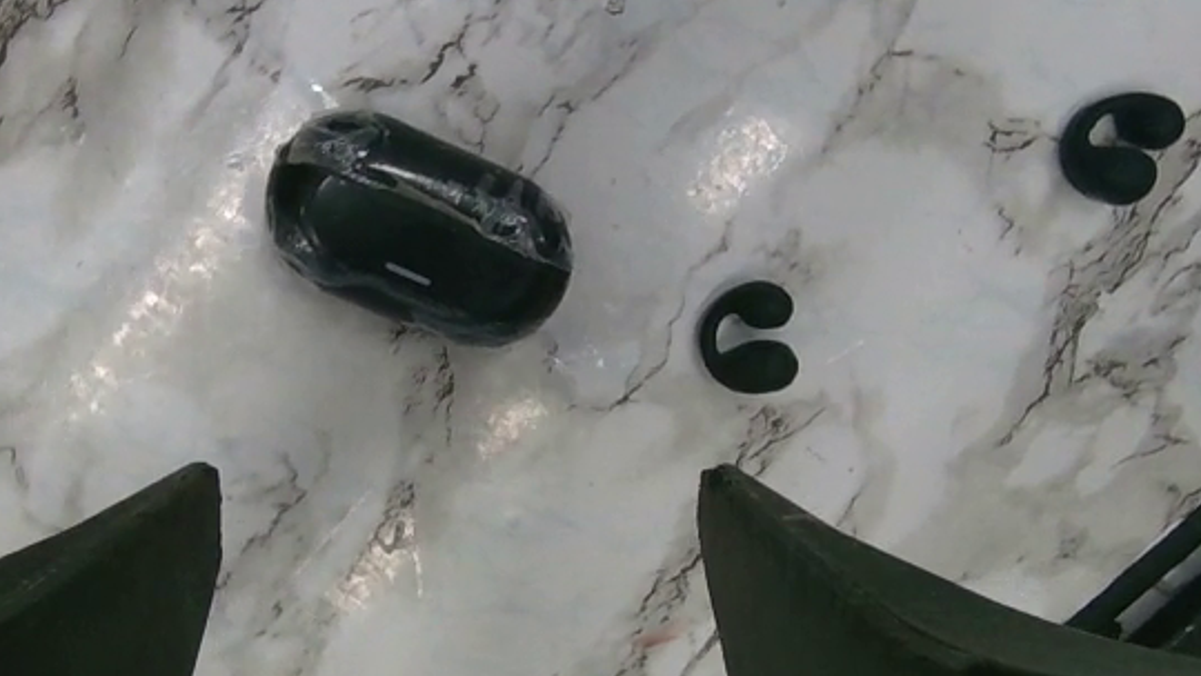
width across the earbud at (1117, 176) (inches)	0.8
